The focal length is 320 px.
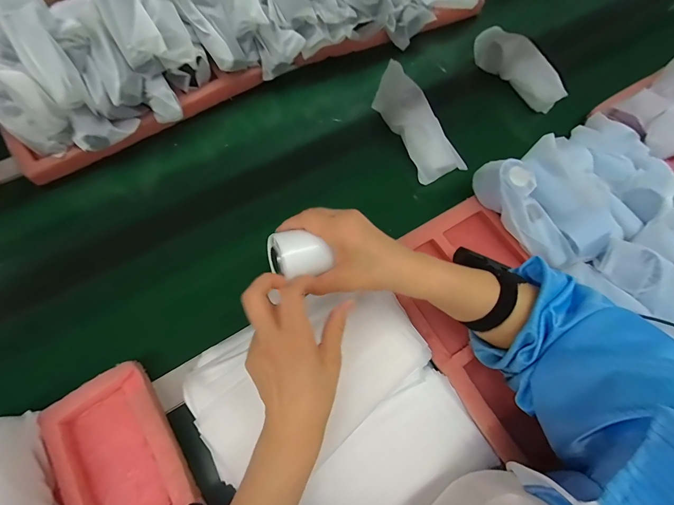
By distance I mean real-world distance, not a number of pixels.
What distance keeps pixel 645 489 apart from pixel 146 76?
27.54 inches

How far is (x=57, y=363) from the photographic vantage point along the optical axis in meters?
0.396

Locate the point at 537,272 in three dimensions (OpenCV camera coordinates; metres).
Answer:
(0.228, 0.024, 0.367)

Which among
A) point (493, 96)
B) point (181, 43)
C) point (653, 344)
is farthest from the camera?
point (493, 96)

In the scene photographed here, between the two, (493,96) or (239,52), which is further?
(493,96)

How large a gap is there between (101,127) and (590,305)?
0.674 m

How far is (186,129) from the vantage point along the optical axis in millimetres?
593

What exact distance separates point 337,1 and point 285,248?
504 mm

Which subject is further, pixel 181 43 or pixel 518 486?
pixel 181 43

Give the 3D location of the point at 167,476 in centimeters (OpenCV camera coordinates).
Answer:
(-17.4, 23.0, 33.1)

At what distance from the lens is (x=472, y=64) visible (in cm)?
65.2

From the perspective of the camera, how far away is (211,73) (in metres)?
0.563

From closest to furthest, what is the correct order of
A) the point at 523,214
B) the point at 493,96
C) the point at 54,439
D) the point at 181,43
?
1. the point at 54,439
2. the point at 523,214
3. the point at 181,43
4. the point at 493,96

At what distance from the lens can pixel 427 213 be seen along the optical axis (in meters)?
0.516

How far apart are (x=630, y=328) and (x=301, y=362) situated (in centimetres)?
28.8

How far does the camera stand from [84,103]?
485mm

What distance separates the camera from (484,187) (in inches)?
18.16

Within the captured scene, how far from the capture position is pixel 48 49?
0.444m

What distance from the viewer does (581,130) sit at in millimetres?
469

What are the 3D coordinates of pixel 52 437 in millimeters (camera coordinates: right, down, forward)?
(-300, 195, 341)

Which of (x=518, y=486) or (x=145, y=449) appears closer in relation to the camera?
(x=518, y=486)

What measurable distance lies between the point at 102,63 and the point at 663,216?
81.7 centimetres

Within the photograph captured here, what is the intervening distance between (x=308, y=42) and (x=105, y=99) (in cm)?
34.0
